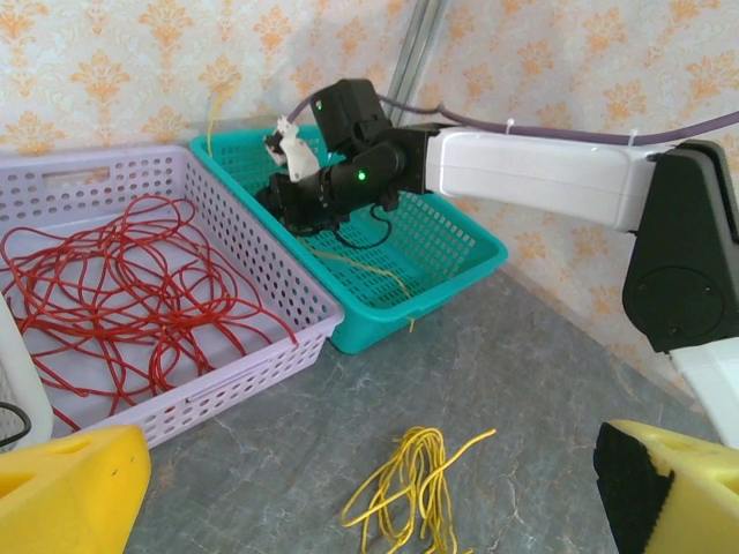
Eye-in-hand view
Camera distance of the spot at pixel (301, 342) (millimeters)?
389
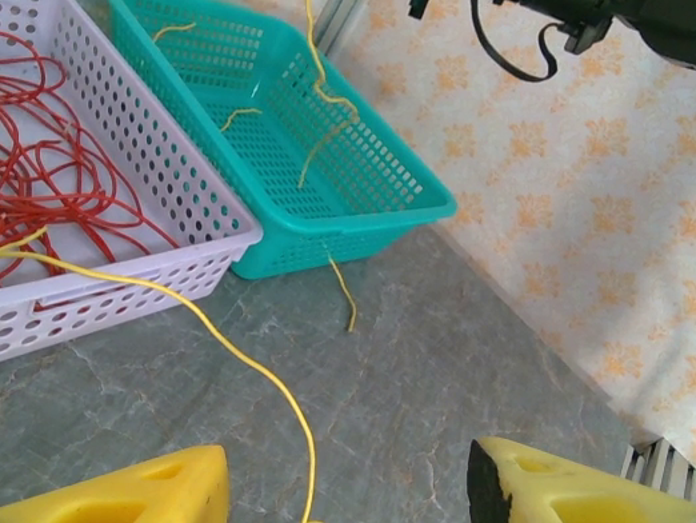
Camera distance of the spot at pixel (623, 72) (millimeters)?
608
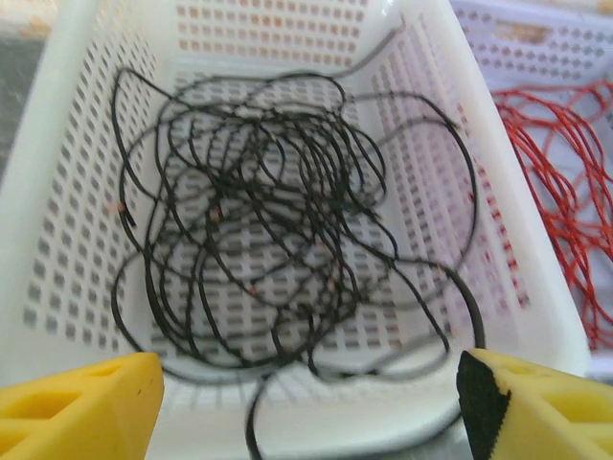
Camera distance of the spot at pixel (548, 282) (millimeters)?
191
